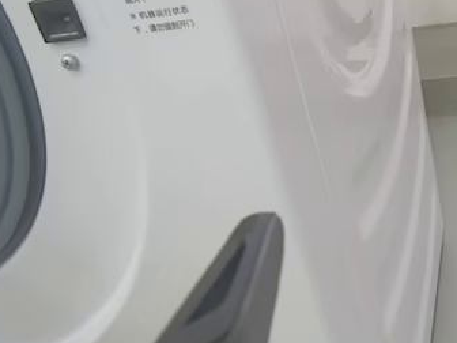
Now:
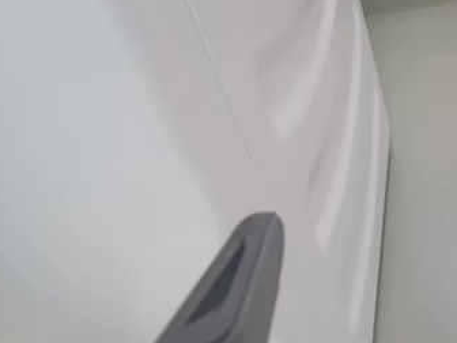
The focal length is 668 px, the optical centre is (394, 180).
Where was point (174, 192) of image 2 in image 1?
[290, 283]
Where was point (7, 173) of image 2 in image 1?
[164, 259]
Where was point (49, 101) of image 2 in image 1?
[209, 209]
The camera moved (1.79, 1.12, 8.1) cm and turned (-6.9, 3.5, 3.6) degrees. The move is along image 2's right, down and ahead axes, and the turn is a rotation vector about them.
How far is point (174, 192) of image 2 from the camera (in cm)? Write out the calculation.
In image 1: (290, 283)
Lens distortion: small
With the camera's turn undone = (290, 283) rotated by (6.9, -3.5, -3.6) degrees = (253, 210)
Shift in x = 253 - 174 = 79 px
Pixels from centre = 253 - 394 = -141 px
Depth = (focal length × move right - pixels from centre × move ahead) / shift = (668 × 1.79 - (-141) × 8.1) / 79 = (1195.72 - (-1142.1)) / 79 = 2337.82 / 79 = 29.6 cm
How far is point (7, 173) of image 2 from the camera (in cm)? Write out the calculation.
In image 1: (164, 259)
Lens distortion: small
With the camera's turn undone = (164, 259) rotated by (6.9, -3.5, -3.6) degrees = (122, 195)
Shift in x = 122 - 7 = 115 px
Pixels from centre = 122 - 394 = -272 px
Depth = (focal length × move right - pixels from centre × move ahead) / shift = (668 × 1.79 - (-272) × 8.1) / 115 = (1195.72 - (-2203.2)) / 115 = 3398.92 / 115 = 29.6 cm
